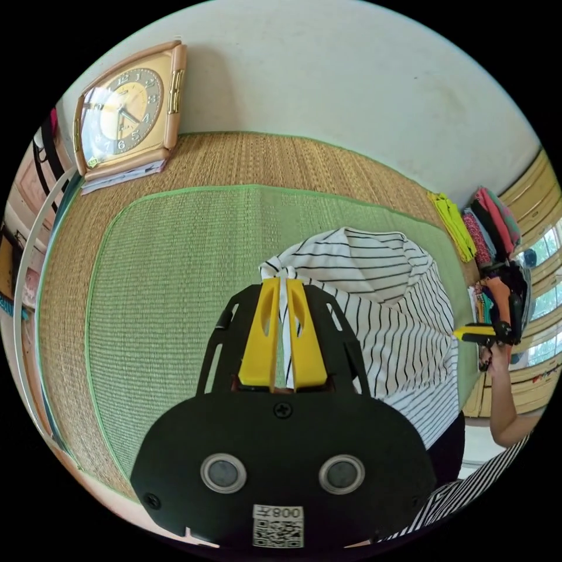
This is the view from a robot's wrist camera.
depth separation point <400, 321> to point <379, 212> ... 2.9 inches
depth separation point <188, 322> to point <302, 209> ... 3.3 inches
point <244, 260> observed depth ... 8.4 inches
